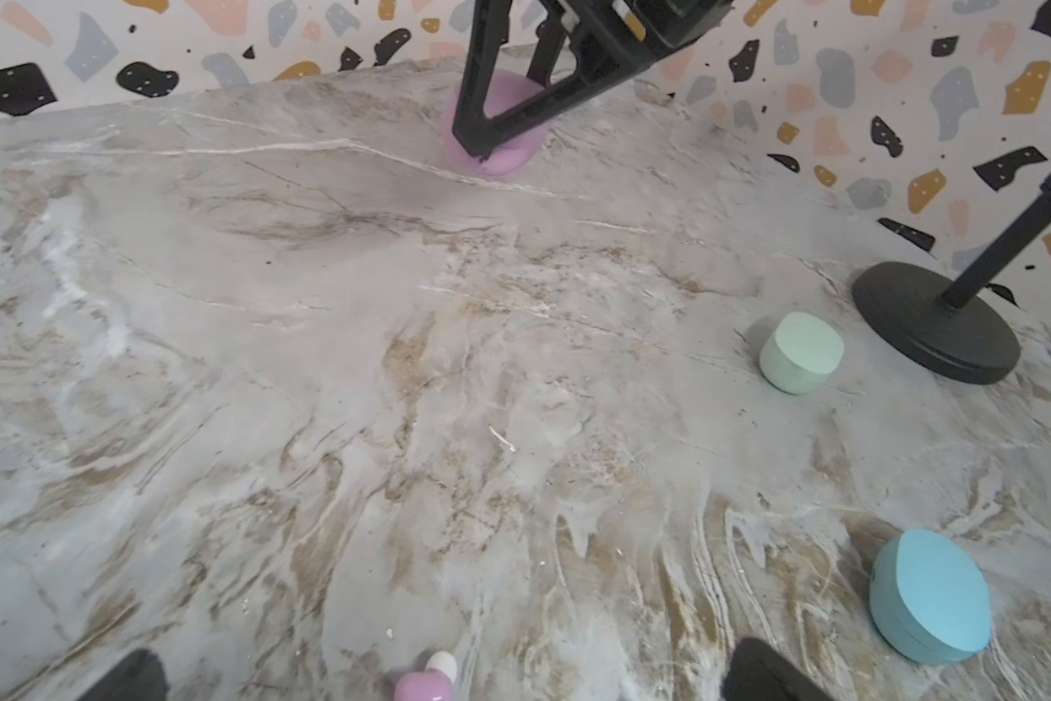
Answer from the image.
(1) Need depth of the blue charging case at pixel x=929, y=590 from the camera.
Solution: around 0.260 meters
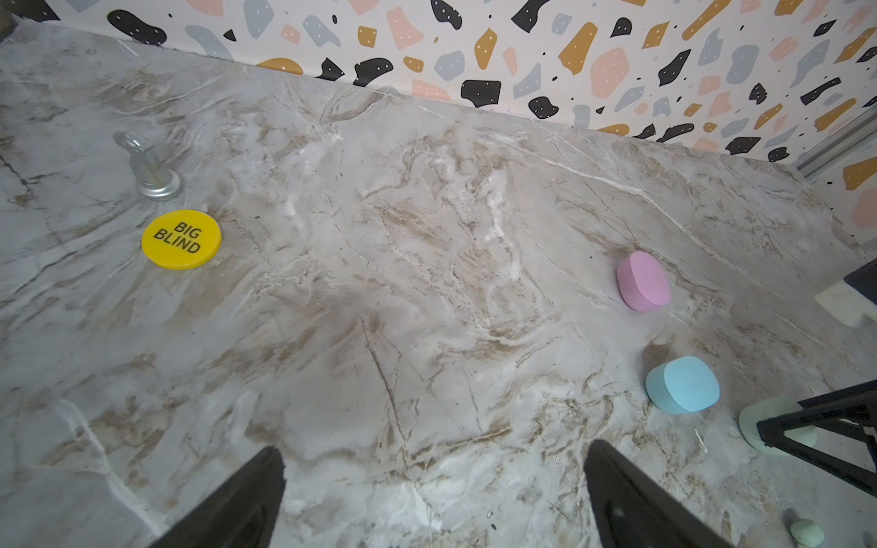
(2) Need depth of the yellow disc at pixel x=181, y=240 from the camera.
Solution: around 0.235 meters
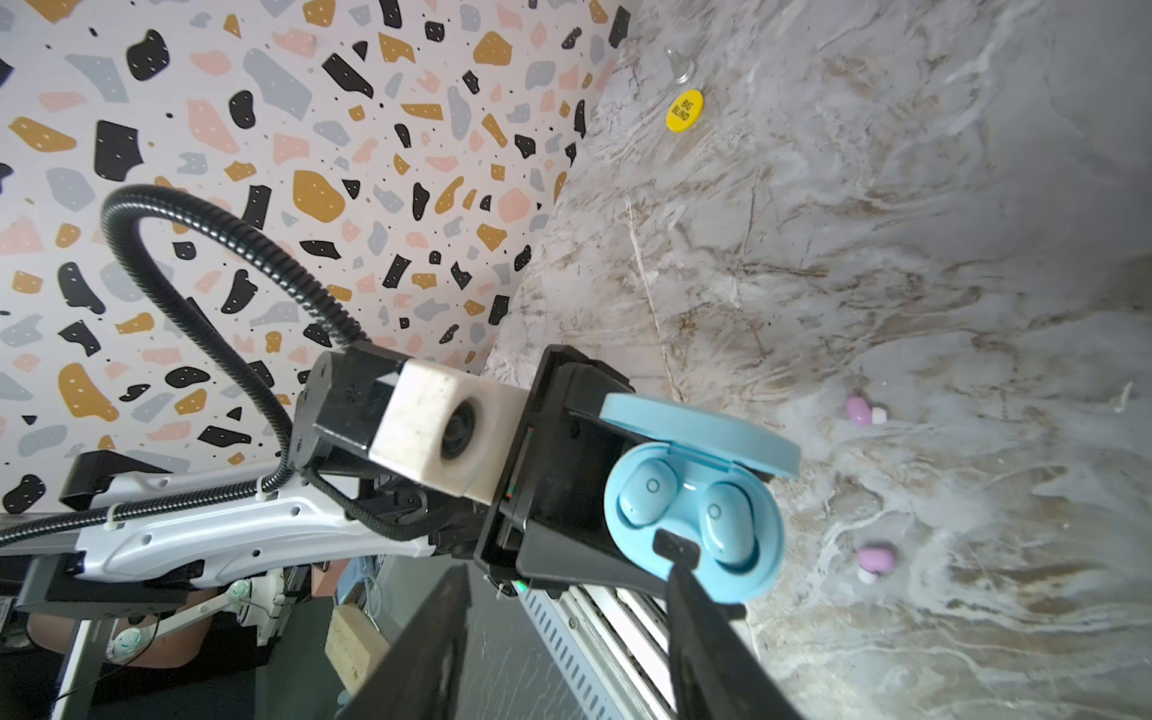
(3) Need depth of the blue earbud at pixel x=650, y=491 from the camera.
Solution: around 0.136 meters
